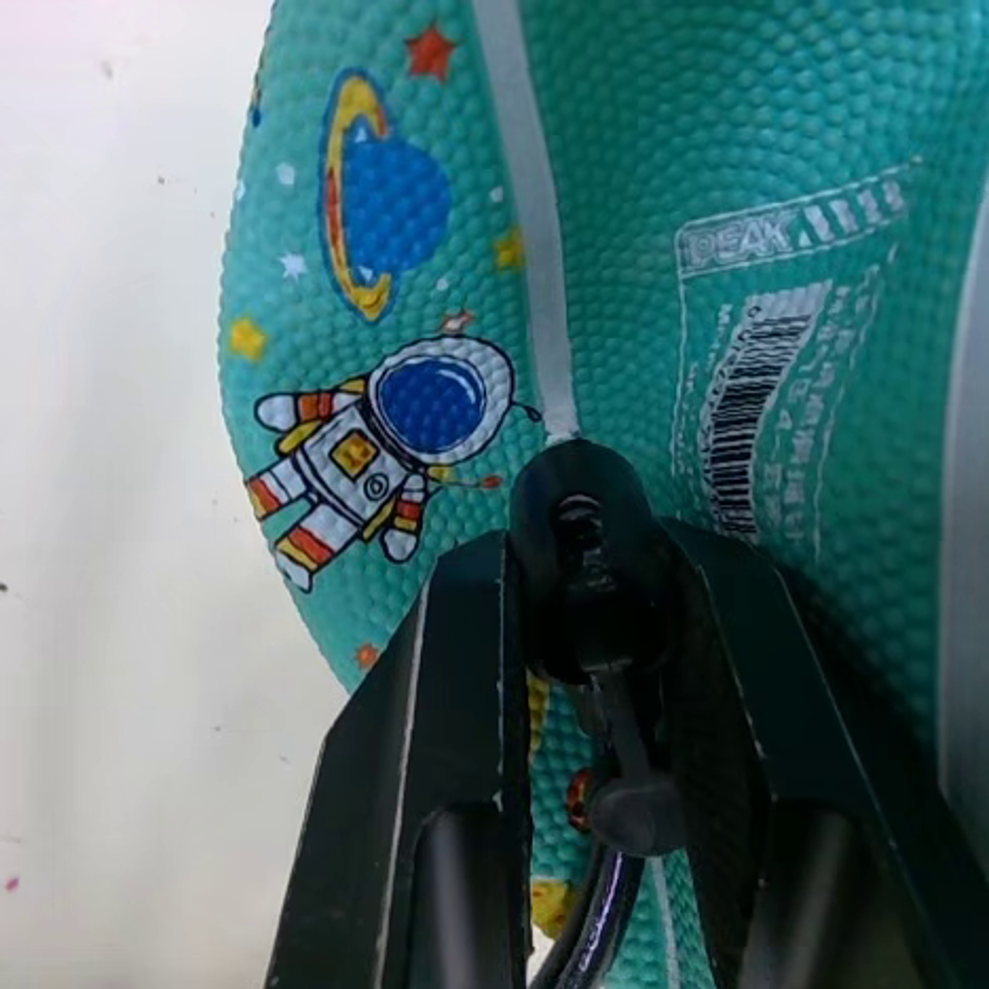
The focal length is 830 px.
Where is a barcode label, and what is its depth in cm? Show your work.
Location: (778, 322)
Endpoints: (716, 519), (783, 292)
Apparent size = √((783 - 716)² + (519 - 292)²) = 237 px
Real size ≈ 2.7 cm
Depth = focal length × real size / apparent size = 830 × 2.7 / 237 = 9.5 cm
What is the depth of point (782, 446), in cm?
8.6
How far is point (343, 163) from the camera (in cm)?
9.4
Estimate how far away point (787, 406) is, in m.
0.087
